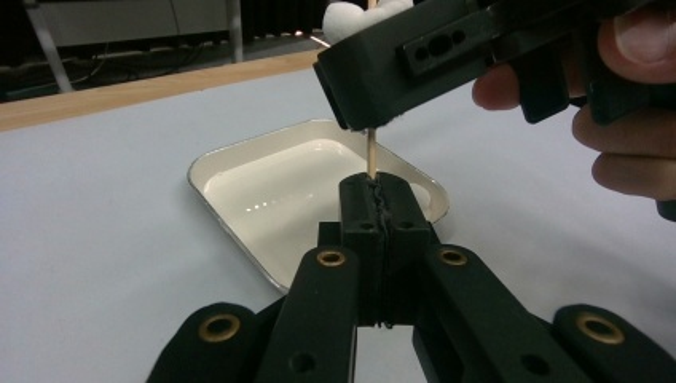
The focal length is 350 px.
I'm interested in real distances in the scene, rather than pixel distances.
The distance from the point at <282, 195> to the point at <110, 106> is 247 millimeters.
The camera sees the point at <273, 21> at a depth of 2216 millimeters.
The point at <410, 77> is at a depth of 91 millimeters.
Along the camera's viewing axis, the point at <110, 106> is 368 millimeters out.
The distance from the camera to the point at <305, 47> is 2265 millimeters.
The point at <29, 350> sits 161 millimeters from the camera.
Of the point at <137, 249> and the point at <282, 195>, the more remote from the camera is the point at <282, 195>.
